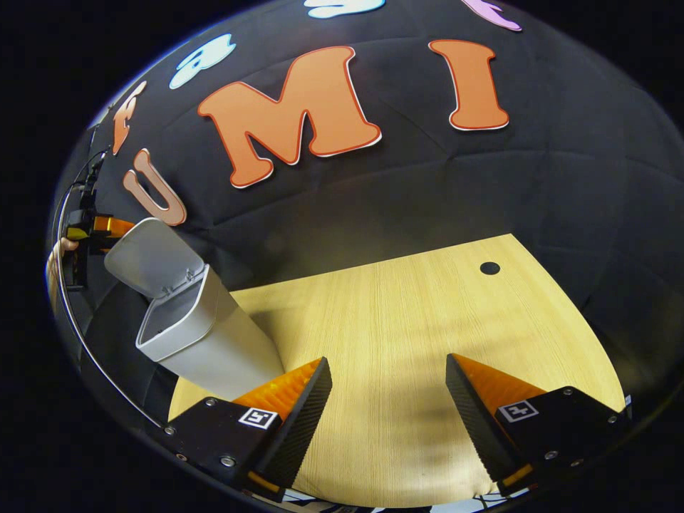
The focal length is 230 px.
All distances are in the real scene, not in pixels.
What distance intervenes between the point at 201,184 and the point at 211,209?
0.285 feet

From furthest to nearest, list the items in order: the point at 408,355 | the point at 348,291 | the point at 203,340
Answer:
the point at 348,291 > the point at 408,355 > the point at 203,340

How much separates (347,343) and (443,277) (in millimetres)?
312

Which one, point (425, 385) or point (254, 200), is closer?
point (425, 385)

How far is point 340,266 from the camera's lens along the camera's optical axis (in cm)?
71.4

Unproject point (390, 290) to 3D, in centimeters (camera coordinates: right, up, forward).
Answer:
(12.6, -10.2, 58.7)

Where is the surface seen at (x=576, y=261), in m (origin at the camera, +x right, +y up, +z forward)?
(0.902, -0.012, 0.534)

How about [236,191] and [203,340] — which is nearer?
[203,340]

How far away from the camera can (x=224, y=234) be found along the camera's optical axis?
2.042 ft

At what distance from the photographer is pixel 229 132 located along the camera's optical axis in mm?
399

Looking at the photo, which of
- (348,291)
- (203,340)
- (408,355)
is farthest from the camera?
(348,291)

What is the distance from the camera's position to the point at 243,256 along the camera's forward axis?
688 millimetres

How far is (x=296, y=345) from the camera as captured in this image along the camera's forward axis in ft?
1.732

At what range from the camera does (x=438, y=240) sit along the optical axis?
62.5 cm

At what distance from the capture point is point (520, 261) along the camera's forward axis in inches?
19.28

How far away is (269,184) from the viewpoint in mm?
509

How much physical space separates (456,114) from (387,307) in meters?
0.547

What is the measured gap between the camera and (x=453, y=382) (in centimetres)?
11.2

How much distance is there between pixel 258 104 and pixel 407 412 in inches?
28.69

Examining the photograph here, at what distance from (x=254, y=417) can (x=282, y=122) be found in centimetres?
51.9

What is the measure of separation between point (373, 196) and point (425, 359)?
0.431 m

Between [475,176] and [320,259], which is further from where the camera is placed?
[320,259]

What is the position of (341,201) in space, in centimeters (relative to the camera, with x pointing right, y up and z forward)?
(-0.4, 15.3, 54.4)
